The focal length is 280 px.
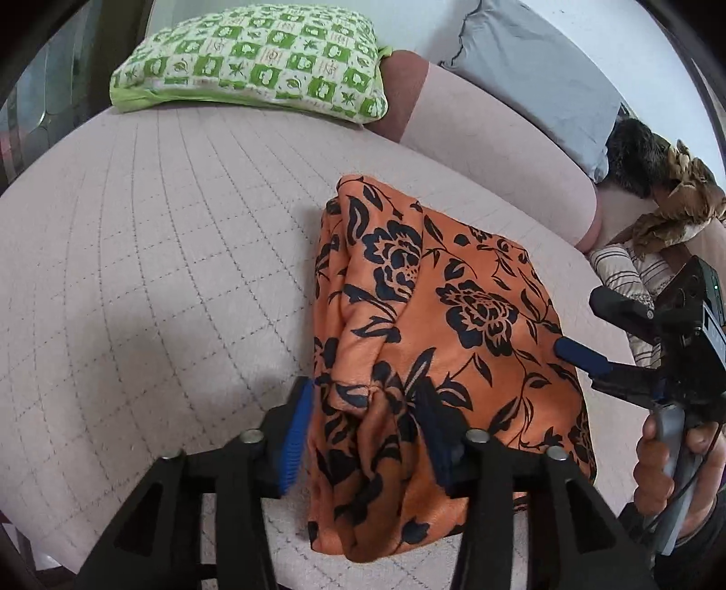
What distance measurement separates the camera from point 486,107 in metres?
0.459

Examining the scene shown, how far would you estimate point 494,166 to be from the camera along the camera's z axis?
52.2 centimetres

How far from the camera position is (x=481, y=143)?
1.617 ft

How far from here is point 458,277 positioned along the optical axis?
0.190 meters

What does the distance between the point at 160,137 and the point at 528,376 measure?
0.457 metres

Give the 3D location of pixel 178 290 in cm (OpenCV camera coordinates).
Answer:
(-11.4, -1.2, 14.8)

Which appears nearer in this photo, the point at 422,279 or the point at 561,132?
the point at 422,279

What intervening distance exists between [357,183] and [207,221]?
0.397 ft

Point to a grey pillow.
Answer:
(536, 68)

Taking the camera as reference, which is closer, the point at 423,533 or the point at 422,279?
the point at 423,533

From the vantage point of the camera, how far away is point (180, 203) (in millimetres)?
188

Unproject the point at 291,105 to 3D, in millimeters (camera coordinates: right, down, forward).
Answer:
(-110, -324, 347)

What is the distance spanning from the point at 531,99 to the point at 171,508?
881 mm

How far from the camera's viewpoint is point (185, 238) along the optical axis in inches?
6.76

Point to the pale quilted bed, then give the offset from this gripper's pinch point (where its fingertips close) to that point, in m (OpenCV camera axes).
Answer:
(159, 254), offset (-0.140, -0.073, 0.025)

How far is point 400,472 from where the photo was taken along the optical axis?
0.099 m

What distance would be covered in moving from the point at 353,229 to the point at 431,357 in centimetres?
8.8

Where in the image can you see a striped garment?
(626, 272)

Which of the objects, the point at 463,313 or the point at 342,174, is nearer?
the point at 463,313

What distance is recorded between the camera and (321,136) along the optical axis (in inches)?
14.01

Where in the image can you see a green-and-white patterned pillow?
(254, 59)
